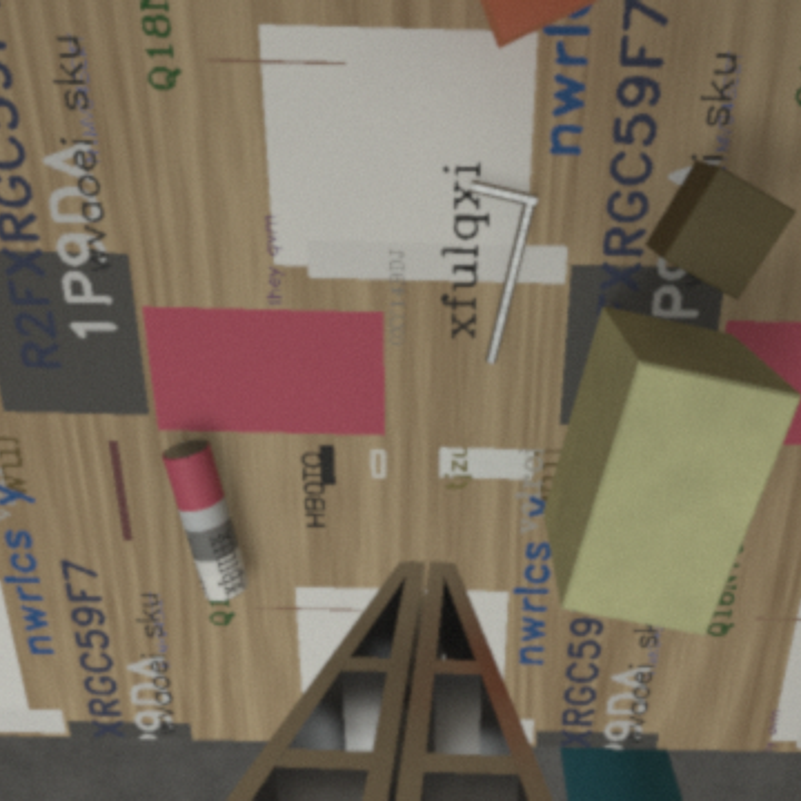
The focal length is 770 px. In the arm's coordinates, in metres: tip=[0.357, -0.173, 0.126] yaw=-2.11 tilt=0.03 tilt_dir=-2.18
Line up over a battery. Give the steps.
Battery: pixel (205, 519)
Going straight down, the gripper lands at: (447, 347)
Error right in the image ≈ -0.095 m
Error up in the image ≈ -0.066 m
Image right, in the arm's axes = (cos(yaw), sin(yaw)) = (cos(-2.11), sin(-2.11)) = (-0.513, -0.858)
Image up, in the arm's axes = (-sin(yaw), cos(yaw)) = (0.858, -0.513)
Move = error right * image right + error up * image up = -0.095 * (-0.513, -0.858) + (-0.066) * (0.858, -0.513) = (-0.008, 0.115) m
New position = tip + move = (0.357, -0.173) + (-0.008, 0.115) = (0.349, -0.058) m
Distance to move = sqrt((-0.008)^2 + 0.115^2) = 0.115 m
Lined up before the move (within 0.02 m)? 0.115 >= 0.02, so no
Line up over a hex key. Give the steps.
Hex key: pixel (515, 256)
Going straight down, the gripper lands at: (447, 347)
Error right in the image ≈ 0.024 m
Error up in the image ≈ 0.035 m
Image right, in the arm's axes = (cos(yaw), sin(yaw)) = (cos(-2.11), sin(-2.11)) = (-0.513, -0.858)
Image up, in the arm's axes = (-sin(yaw), cos(yaw)) = (0.858, -0.513)
Move = error right * image right + error up * image up = 0.024 * (-0.513, -0.858) + 0.035 * (0.858, -0.513) = (0.018, -0.039) m
New position = tip + move = (0.357, -0.173) + (0.018, -0.039) = (0.375, -0.212) m
Distance to move = sqrt(0.018^2 + (-0.039)^2) = 0.043 m
Lined up before the move (within 0.02 m)? 0.043 >= 0.02, so no
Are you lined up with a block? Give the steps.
Block: pixel (661, 470)
Going straight down, the gripper lands at: (447, 347)
Error right in the image ≈ 0.068 m
Error up in the image ≈ -0.019 m
Image right, in the arm's axes = (cos(yaw), sin(yaw)) = (cos(-2.11), sin(-2.11)) = (-0.513, -0.858)
Image up, in the arm's axes = (-sin(yaw), cos(yaw)) = (0.858, -0.513)
Move = error right * image right + error up * image up = 0.068 * (-0.513, -0.858) + (-0.019) * (0.858, -0.513) = (-0.051, -0.049) m
New position = tip + move = (0.357, -0.173) + (-0.051, -0.049) = (0.306, -0.222) m
Distance to move = sqrt((-0.051)^2 + (-0.049)^2) = 0.071 m
Lined up (within 0.02 m)? 0.071 >= 0.02, so no
